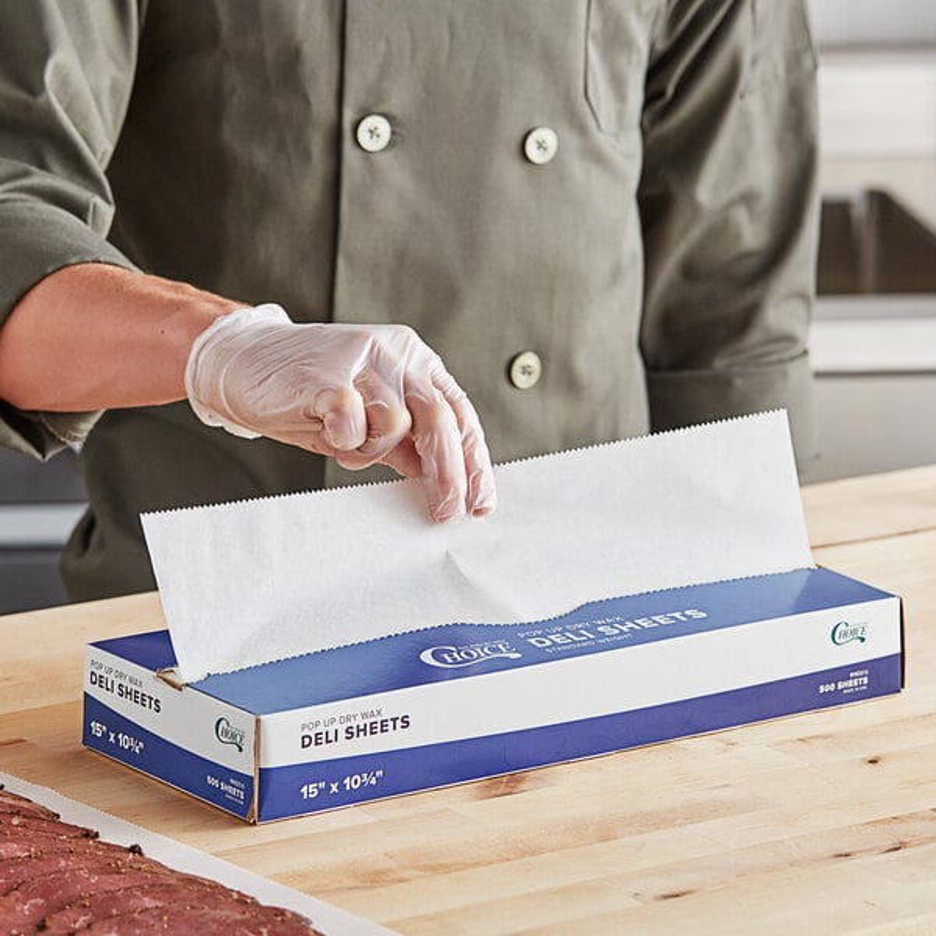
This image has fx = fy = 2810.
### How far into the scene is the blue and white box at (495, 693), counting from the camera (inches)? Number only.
59.1

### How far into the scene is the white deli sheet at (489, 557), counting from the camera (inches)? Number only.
62.4

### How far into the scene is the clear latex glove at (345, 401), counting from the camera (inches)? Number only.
59.7

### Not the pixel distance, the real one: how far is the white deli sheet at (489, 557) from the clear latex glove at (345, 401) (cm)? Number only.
13.4

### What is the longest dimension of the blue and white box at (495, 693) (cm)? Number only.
44.4

